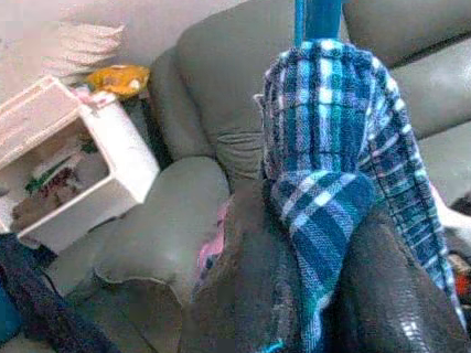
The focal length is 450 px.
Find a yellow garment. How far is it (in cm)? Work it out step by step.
Location: (127, 85)
Opposite edges: (86, 82), (147, 82)
Apparent span = 147 - 86 = 61 px
Physical span ≈ 18.2 cm
Distance from the camera = focal length × physical span / apparent span = 450 × 18.2 / 61 = 134.3 cm
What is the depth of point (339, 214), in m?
0.068
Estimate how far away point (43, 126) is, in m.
1.090
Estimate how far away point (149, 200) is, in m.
1.175
